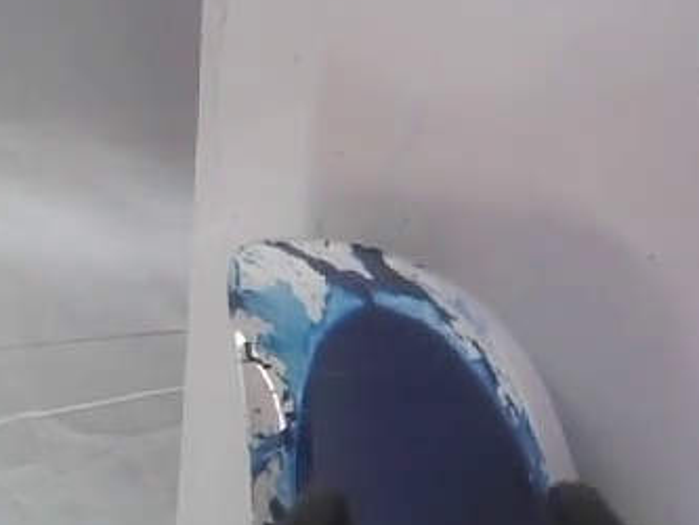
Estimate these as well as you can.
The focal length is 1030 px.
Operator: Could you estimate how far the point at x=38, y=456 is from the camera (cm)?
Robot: 72.5 cm.
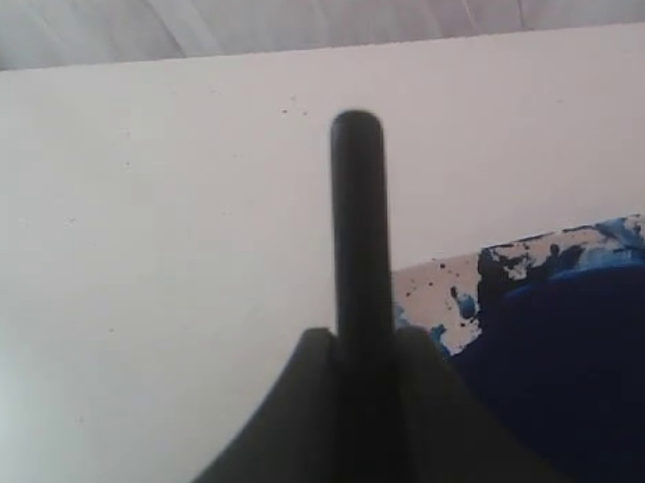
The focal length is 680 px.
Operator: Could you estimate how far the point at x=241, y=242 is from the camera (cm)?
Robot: 45.1 cm.
